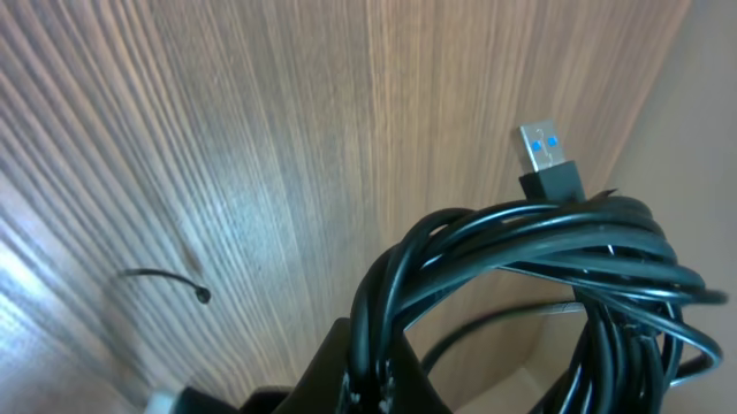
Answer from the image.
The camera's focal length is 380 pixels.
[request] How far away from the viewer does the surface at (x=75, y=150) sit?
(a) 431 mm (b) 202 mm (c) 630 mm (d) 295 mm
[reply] b
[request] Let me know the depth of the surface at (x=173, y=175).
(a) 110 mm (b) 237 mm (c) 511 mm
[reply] b
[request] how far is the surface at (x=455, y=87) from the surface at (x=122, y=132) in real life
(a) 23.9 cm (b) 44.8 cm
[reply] a
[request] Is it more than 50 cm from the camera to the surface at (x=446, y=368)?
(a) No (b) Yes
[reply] b
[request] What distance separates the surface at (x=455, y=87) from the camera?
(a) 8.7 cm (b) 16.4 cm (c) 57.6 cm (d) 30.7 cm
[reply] d
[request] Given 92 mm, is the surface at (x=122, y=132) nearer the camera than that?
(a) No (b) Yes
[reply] a
